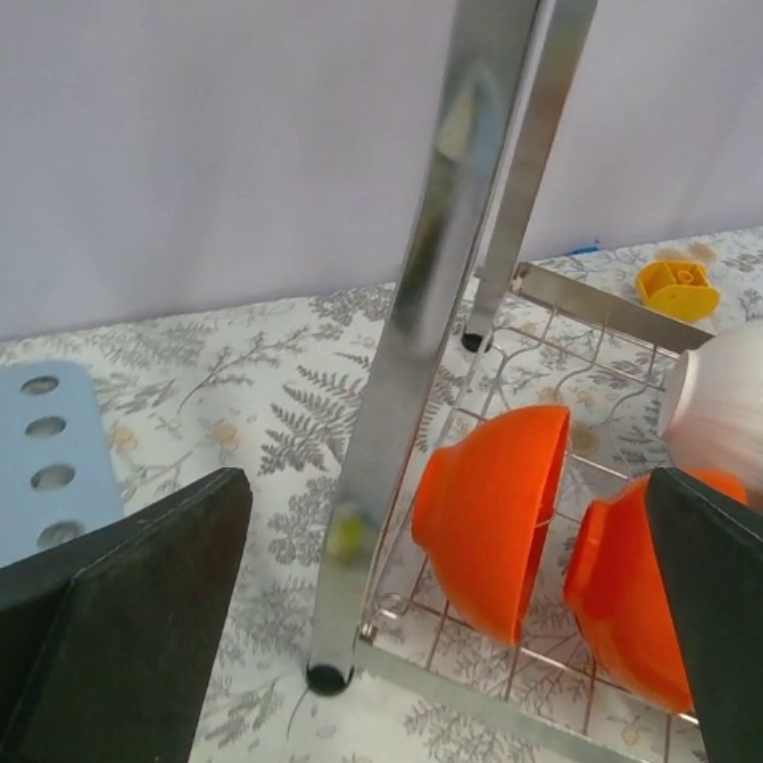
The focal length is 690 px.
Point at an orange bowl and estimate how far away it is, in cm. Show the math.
Position in the image: (493, 476)
Opposite edges: (457, 608), (507, 414)
Size in pixels = √((507 - 457)² + (608 - 414)²) = 200 px
Physical size ≈ 8.7 cm
Distance from the camera = focal length × physical size / size in pixels = 690 × 8.7 / 200 = 30.0 cm
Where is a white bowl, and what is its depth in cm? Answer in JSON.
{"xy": [751, 385], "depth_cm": 34.1}
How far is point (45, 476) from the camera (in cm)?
34.1
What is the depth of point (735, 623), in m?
0.104
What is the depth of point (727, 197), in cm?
66.9
